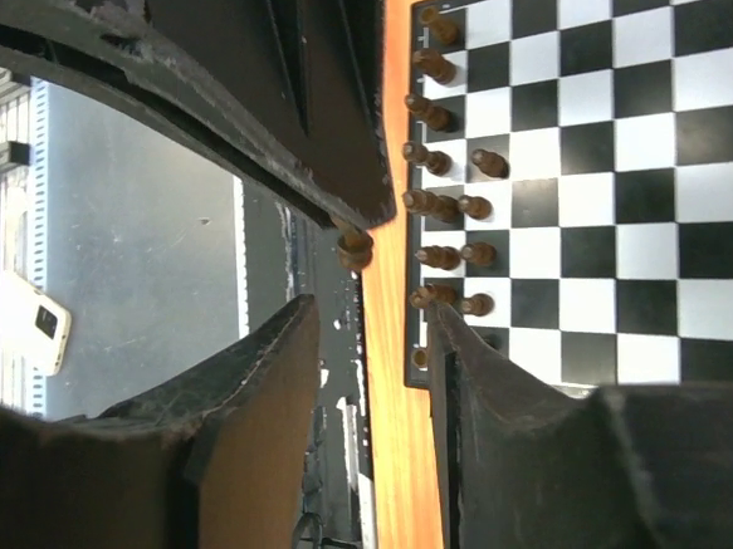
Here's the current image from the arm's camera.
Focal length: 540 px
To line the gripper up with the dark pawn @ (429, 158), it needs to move 3.0 cm to the right.
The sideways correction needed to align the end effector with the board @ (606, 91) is 13.4 cm to the right.
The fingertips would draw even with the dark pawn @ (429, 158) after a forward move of 18.8 cm.
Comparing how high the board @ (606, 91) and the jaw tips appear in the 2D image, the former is higher.
